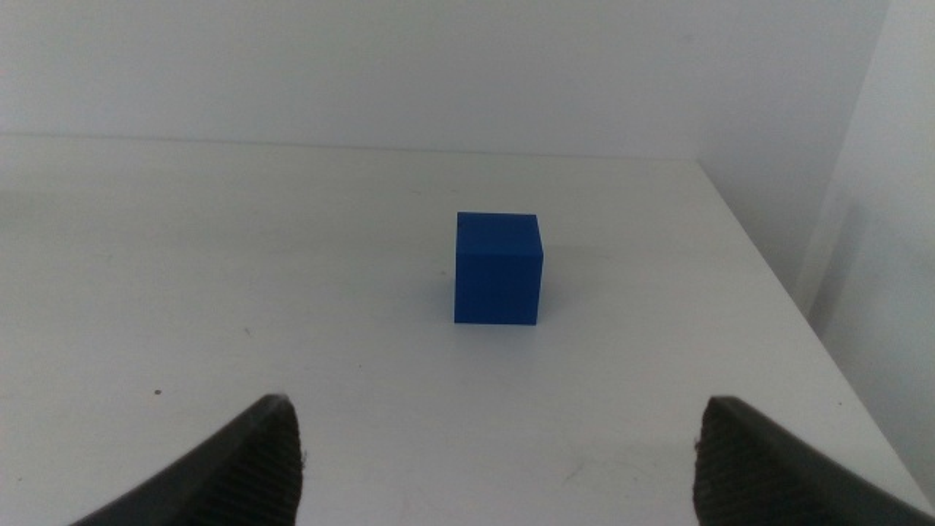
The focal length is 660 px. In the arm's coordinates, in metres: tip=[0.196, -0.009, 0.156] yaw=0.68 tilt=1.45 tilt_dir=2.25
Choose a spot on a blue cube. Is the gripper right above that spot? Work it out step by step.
Blue cube: at (498, 269)
Spot straight below the gripper: below the picture
Offset right in the picture ~ 0.013 m
Offset up in the picture ~ 0.247 m
Picture right, in the arm's axes = (cos(yaw), sin(yaw)) = (cos(0.68), sin(0.68)) = (0.778, 0.629)
Picture up, in the arm's axes = (-sin(yaw), cos(yaw)) = (-0.629, 0.778)
Move = offset right * picture right + offset up * picture up = 0.013 * (0.778, 0.629) + 0.247 * (-0.629, 0.778) = (-0.145, 0.200) m
Goal = tip + move = (0.196, -0.009) + (-0.145, 0.200) = (0.051, 0.191) m
Length of the move = sqrt((-0.145)**2 + 0.200**2) = 0.247 m
Lined up (within 0.02 m)? 0.247 >= 0.02, so no
